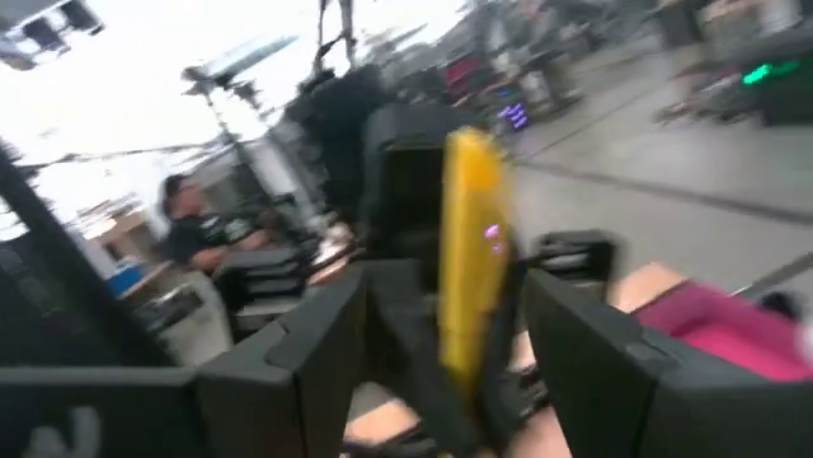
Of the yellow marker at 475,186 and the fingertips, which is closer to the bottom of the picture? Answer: the fingertips
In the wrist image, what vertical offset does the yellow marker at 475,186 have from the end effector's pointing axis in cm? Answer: up 2.4 centimetres
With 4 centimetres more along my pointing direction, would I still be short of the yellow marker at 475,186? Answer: no
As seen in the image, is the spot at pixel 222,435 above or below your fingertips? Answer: below
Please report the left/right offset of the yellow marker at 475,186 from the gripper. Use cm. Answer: right 1.1 centimetres
